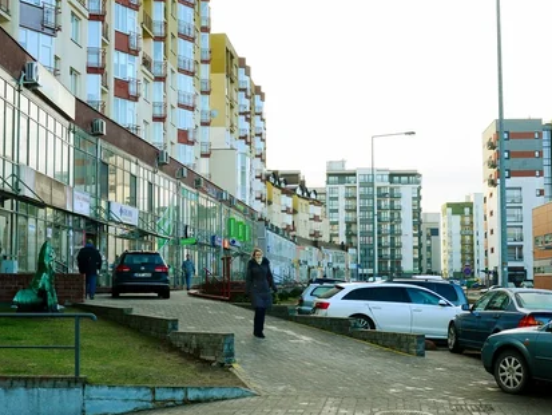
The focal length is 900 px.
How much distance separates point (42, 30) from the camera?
36.4 m

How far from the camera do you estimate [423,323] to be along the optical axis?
20.7 meters

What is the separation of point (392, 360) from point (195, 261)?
155 ft

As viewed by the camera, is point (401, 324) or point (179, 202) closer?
point (401, 324)

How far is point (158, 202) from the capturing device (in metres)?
51.7

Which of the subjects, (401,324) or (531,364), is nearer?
(531,364)

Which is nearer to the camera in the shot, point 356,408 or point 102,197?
point 356,408

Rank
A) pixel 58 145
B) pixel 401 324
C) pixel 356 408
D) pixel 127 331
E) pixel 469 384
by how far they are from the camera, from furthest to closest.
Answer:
1. pixel 58 145
2. pixel 401 324
3. pixel 127 331
4. pixel 469 384
5. pixel 356 408

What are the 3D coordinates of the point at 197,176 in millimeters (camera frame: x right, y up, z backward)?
(-5368, 2135, -61123)

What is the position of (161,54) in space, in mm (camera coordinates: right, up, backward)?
(-7415, 9868, -57985)

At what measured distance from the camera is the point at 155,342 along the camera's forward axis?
1564cm

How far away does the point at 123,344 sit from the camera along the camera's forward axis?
49.2 ft

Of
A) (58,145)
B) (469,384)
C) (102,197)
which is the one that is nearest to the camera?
(469,384)

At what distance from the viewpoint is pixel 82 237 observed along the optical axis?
3921 centimetres

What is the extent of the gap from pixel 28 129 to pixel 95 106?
14269 millimetres

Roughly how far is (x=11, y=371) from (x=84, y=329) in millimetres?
4750

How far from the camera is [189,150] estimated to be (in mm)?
65384

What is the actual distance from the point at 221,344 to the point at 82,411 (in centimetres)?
295

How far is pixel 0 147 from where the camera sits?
2758 cm

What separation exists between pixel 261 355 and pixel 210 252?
53.0m

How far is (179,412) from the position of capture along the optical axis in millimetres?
10689

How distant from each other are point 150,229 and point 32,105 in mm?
19132

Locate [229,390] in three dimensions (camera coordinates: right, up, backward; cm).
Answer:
(-60, -234, -1151)
